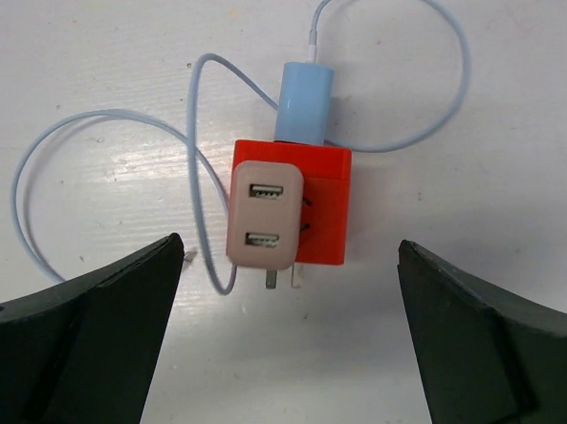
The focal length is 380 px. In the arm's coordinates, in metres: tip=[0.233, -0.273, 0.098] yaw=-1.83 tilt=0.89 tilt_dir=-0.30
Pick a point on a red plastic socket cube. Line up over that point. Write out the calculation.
Red plastic socket cube: at (325, 210)
Where the gripper would land: (289, 247)
Offset right in the picture ≈ 0.017 m
Offset up in the picture ≈ 0.014 m
Picture right, in the arm's axes = (cos(yaw), sin(yaw)) = (cos(-1.83), sin(-1.83)) = (-0.256, -0.967)
Picture up, in the arm's axes = (-sin(yaw), cos(yaw)) = (0.967, -0.256)
Move = offset right × picture right + offset up × picture up = 0.017 × (-0.256, -0.967) + 0.014 × (0.967, -0.256) = (0.009, -0.020) m
Goal = tip + move = (0.233, -0.273) + (0.009, -0.020) = (0.242, -0.293) m
Distance to move = √(0.009² + (-0.020)²) = 0.022 m
Already lined up (within 0.02 m)? 0.022 ≥ 0.02, so no
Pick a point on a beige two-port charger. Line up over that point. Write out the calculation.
Beige two-port charger: at (263, 210)
Where the gripper would land: (289, 247)
Offset right in the picture ≈ -0.010 m
Offset up in the picture ≈ 0.014 m
Picture right, in the arm's axes = (cos(yaw), sin(yaw)) = (cos(-1.83), sin(-1.83)) = (-0.256, -0.967)
Picture up, in the arm's axes = (-sin(yaw), cos(yaw)) = (0.967, -0.256)
Move = offset right × picture right + offset up × picture up = -0.010 × (-0.256, -0.967) + 0.014 × (0.967, -0.256) = (0.016, 0.006) m
Goal = tip + move = (0.233, -0.273) + (0.016, 0.006) = (0.249, -0.267) m
Distance to move = √(0.016² + 0.006²) = 0.017 m
Already lined up (within 0.02 m)? 0.017 < 0.02, so yes
